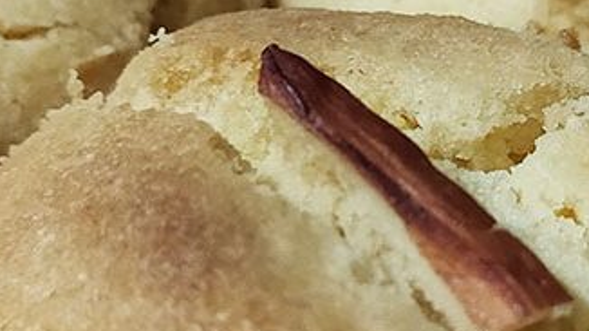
Could you estimate how far the toasted almond at (421, 201) is from the camera (millimetres)?

approximately 128 millimeters

Give me the longest visible dimension of the toasted almond at (421, 201). I need it in millimetres.

approximately 22 millimeters

